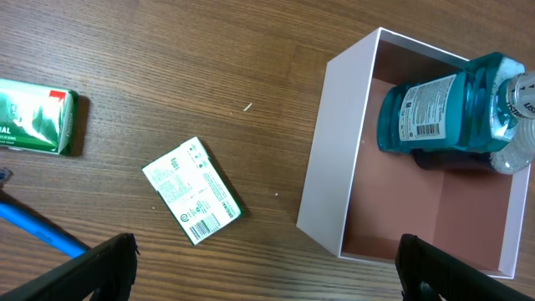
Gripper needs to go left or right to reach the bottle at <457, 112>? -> right
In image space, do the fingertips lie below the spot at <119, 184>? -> yes
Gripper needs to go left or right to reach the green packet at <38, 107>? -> left
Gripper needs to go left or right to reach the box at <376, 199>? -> right
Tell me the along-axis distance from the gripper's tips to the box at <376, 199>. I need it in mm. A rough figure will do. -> roughly 195 mm
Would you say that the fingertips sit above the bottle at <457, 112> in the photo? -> no
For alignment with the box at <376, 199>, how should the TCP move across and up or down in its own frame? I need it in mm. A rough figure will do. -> right: 130 mm, then down: 122 mm
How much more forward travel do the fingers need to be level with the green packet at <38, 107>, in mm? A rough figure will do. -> roughly 140 mm
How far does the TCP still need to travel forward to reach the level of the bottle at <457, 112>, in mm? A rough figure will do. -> roughly 143 mm
